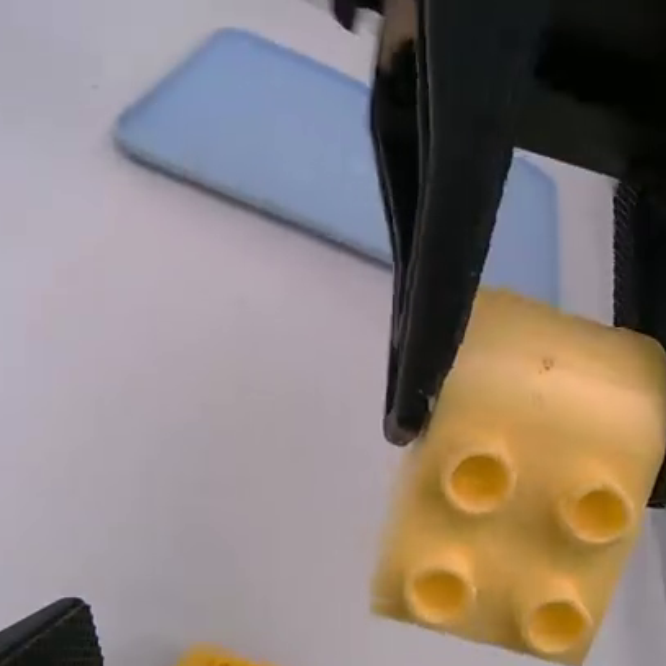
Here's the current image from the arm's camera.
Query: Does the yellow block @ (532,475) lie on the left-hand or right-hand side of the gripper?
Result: It's right for the yellow block @ (532,475).
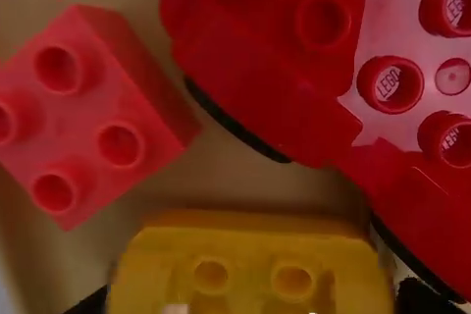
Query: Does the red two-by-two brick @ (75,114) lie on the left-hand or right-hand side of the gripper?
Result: It's left for the red two-by-two brick @ (75,114).
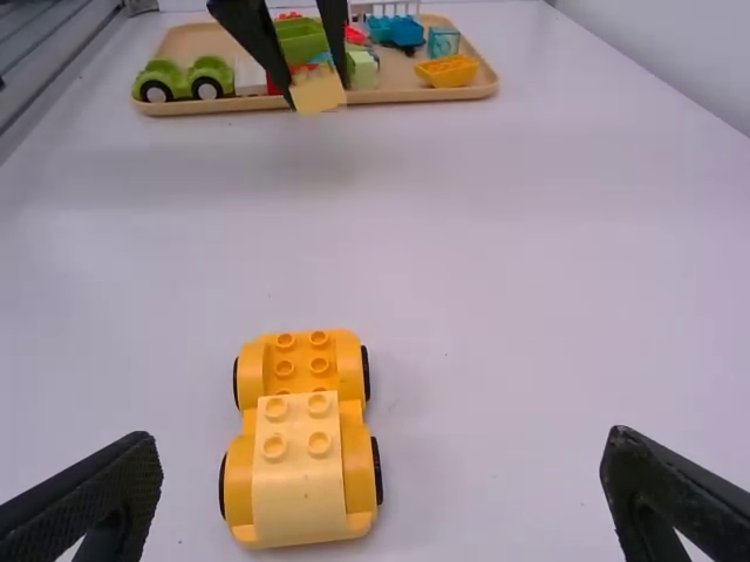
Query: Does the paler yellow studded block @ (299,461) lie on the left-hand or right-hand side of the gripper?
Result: It's left for the paler yellow studded block @ (299,461).
